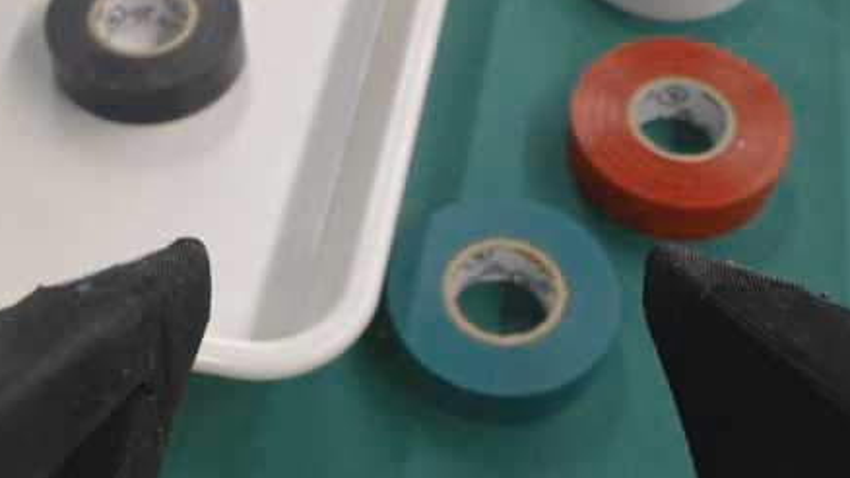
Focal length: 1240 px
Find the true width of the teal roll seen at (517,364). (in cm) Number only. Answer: 6.8
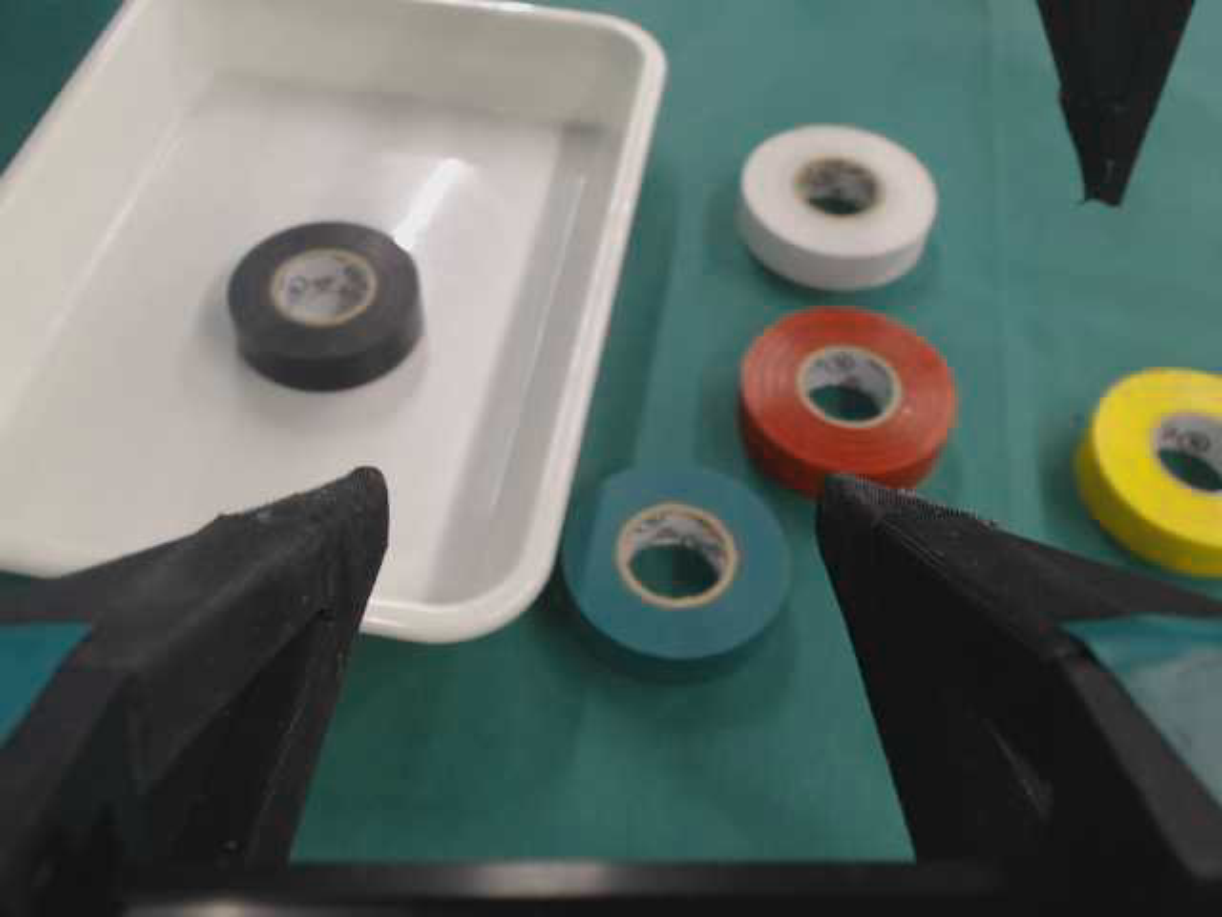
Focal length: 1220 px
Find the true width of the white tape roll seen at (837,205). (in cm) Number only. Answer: 7.4
